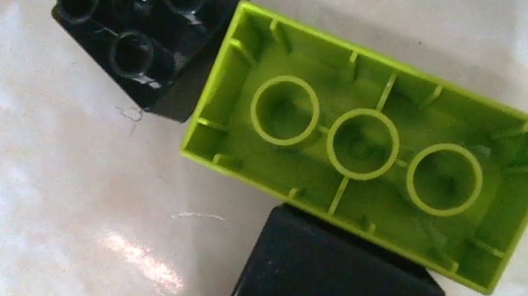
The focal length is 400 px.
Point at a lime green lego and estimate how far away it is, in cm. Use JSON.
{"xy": [434, 170], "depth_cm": 8.3}
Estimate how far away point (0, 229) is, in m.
0.11
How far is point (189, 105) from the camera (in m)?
0.10
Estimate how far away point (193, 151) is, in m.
0.08
